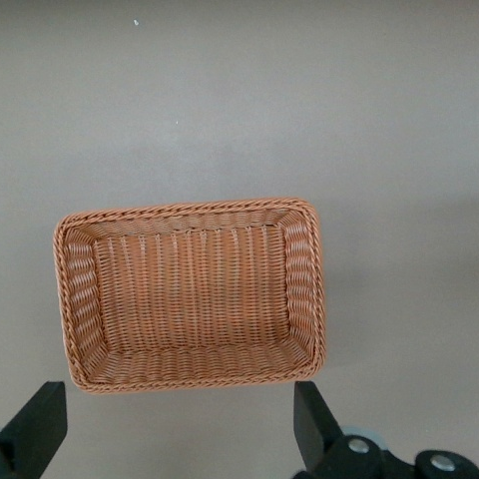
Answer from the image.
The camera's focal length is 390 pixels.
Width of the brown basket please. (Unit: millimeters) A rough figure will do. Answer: 238 mm.
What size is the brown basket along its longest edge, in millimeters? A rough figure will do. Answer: 336 mm.
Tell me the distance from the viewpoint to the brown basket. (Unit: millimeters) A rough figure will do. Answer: 558 mm.
